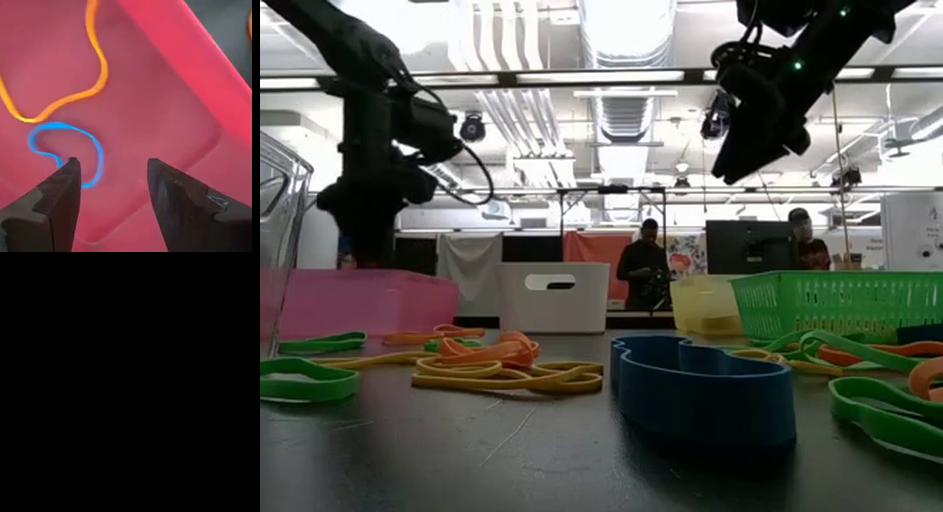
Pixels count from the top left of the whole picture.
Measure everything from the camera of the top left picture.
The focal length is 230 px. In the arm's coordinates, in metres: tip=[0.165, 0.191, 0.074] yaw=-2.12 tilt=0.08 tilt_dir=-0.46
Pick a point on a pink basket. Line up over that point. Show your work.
Pink basket: at (232, 119)
Spot straight below the gripper: (108, 126)
Offset right in the picture ≈ 0.089 m
Offset up in the picture ≈ 0.010 m
Picture right, in the arm's axes = (cos(yaw), sin(yaw)) = (cos(-2.12), sin(-2.12)) = (-0.522, -0.853)
Picture up, in the arm's axes = (-sin(yaw), cos(yaw)) = (0.853, -0.522)
Move = offset right × picture right + offset up × picture up = 0.089 × (-0.522, -0.853) + 0.010 × (0.853, -0.522) = (-0.038, -0.081) m
Goal = tip + move = (0.165, 0.191) + (-0.038, -0.081) = (0.127, 0.110) m
Distance to move = √((-0.038)² + (-0.081)²) = 0.089 m
Lined up before moving (within 0.02 m)? 0.089 ≥ 0.02, so no
